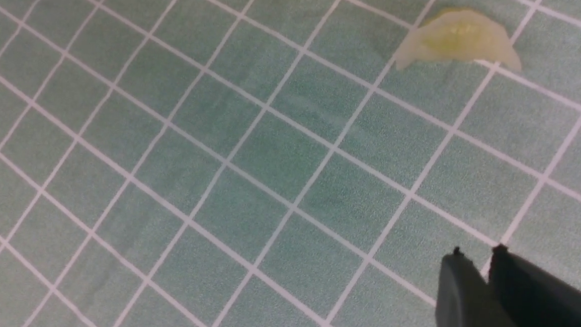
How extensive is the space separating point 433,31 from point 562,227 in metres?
0.11

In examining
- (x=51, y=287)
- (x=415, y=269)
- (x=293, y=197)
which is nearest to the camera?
(x=415, y=269)

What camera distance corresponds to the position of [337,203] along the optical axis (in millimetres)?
241

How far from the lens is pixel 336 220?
239 mm

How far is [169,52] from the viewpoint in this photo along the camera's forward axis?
29.0 centimetres

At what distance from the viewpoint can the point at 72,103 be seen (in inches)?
11.80

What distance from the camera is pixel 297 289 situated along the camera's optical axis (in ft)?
0.77

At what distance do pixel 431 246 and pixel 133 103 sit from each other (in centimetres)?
19.6

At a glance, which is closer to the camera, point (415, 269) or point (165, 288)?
point (415, 269)

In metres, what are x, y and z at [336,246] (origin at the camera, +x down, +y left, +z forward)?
(0.043, -0.024, 0.235)

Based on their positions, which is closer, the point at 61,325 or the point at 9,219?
the point at 61,325

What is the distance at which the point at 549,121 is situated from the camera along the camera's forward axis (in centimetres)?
22.4

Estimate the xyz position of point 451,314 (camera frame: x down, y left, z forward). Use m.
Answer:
(0.029, -0.031, 0.086)

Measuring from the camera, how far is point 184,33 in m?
0.29

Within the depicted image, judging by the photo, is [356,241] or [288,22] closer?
[356,241]

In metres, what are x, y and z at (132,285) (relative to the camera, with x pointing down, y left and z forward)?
(0.070, 0.090, 0.260)

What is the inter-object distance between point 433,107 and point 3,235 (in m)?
0.27

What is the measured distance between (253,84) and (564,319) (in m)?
0.21

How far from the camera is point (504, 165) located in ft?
0.73

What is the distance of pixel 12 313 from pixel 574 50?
34.5 centimetres

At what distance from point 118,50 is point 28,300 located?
0.536 ft

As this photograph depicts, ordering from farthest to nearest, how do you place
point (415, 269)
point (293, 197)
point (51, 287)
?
point (51, 287), point (293, 197), point (415, 269)

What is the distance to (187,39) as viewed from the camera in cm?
28.9
